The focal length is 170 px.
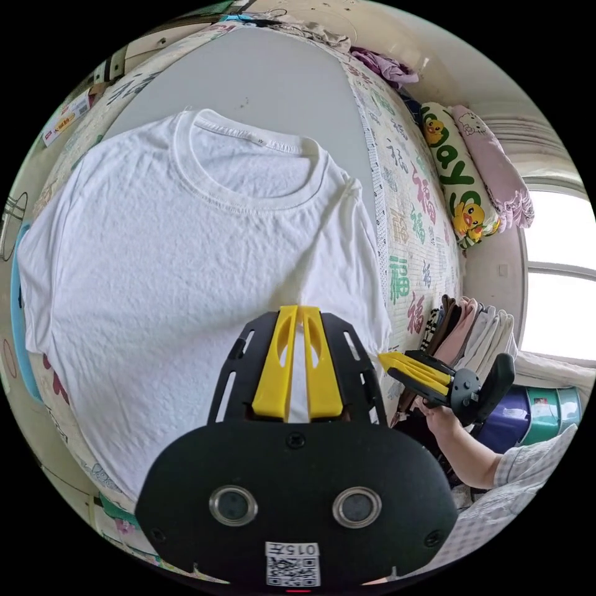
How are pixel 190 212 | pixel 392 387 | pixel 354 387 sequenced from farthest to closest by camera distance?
pixel 392 387 > pixel 190 212 > pixel 354 387

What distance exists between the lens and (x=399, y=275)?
352 mm

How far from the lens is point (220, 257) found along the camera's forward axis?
0.156m

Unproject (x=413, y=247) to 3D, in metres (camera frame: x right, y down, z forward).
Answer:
(0.296, -0.148, 0.383)

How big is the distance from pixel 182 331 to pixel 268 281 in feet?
0.334

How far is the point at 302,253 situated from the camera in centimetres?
20.2

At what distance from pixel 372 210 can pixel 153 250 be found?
33.6 cm

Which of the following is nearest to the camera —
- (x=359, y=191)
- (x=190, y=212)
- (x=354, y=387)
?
(x=354, y=387)

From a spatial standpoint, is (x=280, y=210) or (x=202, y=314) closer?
(x=202, y=314)

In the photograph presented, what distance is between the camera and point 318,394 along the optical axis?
6.6 centimetres

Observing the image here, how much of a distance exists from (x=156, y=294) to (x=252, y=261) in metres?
0.101

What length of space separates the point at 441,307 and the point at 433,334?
102 millimetres

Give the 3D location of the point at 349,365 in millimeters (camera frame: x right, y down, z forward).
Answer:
(24, 29, 78)

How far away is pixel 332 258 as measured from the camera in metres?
0.227

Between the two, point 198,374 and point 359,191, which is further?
point 359,191

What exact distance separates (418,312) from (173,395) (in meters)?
0.548

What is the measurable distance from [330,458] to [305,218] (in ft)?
0.726

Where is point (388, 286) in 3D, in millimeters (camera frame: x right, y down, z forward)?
(185, -37, 331)

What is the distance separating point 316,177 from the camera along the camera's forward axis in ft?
0.663

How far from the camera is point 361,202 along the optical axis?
25.0cm

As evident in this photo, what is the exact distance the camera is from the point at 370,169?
0.278 m

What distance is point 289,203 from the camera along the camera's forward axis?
187 millimetres

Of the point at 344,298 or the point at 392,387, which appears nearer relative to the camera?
the point at 344,298
